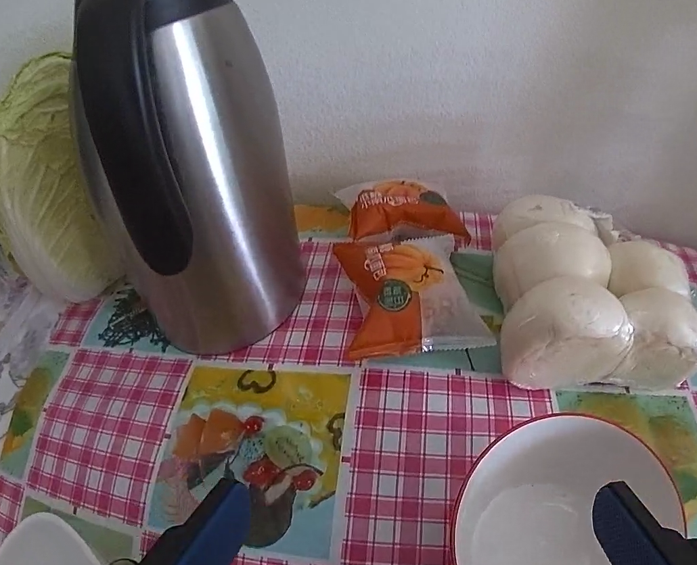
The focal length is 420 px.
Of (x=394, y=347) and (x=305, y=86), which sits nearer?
(x=394, y=347)

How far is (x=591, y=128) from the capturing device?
0.325 meters

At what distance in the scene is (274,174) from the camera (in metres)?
0.245

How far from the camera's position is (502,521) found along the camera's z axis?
18.3 cm

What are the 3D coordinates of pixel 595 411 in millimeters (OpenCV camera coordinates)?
(158, 79, 222)

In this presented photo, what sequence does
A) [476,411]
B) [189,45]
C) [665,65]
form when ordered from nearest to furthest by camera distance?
[189,45]
[476,411]
[665,65]

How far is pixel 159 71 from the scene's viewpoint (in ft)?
0.518

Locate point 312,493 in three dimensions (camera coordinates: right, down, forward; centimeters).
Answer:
(-2.3, 11.5, 20.9)

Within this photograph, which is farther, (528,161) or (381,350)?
(528,161)

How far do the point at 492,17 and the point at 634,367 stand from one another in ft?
0.948

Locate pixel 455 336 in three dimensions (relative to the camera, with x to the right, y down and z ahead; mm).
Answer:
(66, 33, 251)

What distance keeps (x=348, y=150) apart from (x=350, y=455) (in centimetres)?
28.1

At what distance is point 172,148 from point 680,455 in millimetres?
348

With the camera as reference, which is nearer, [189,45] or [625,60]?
[189,45]

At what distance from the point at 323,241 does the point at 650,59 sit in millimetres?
340

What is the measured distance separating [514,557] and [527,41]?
375mm

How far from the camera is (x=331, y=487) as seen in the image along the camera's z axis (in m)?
0.211

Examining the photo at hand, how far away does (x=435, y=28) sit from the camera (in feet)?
0.963

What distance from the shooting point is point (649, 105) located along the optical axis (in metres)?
0.289

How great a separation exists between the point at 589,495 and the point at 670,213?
36.1 cm

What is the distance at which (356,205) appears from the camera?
1.057 ft

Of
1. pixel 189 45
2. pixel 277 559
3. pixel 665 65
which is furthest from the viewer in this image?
pixel 665 65

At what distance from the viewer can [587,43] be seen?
26.9 centimetres
